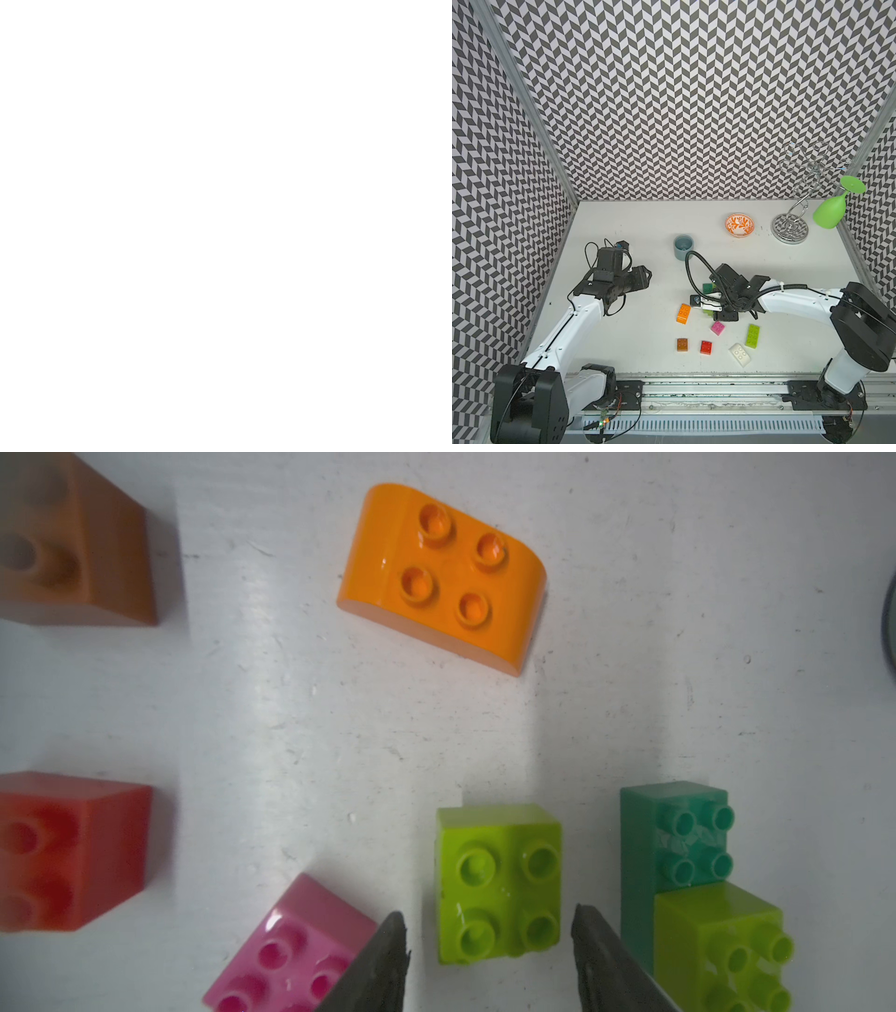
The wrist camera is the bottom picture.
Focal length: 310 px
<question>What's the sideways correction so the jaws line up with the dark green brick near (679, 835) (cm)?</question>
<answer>Right: 7.0 cm</answer>
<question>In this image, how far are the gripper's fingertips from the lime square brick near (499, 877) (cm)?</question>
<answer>1.9 cm</answer>
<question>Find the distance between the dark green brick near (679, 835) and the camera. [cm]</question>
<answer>10.8 cm</answer>
